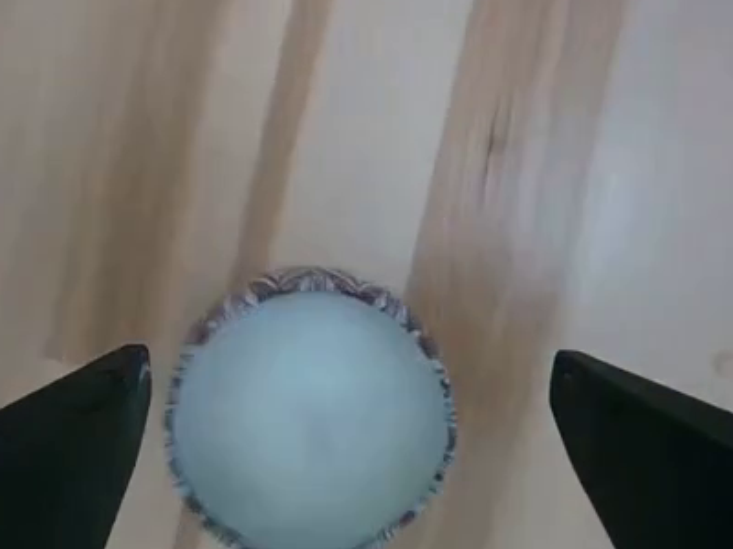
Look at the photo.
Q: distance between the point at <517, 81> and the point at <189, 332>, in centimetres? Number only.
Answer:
10
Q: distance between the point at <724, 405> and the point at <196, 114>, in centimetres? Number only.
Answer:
14
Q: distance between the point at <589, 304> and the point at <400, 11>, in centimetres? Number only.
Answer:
8
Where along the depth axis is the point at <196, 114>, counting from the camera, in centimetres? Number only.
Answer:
13
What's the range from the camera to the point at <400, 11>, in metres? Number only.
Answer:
0.14
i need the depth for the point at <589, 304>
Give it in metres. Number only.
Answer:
0.14
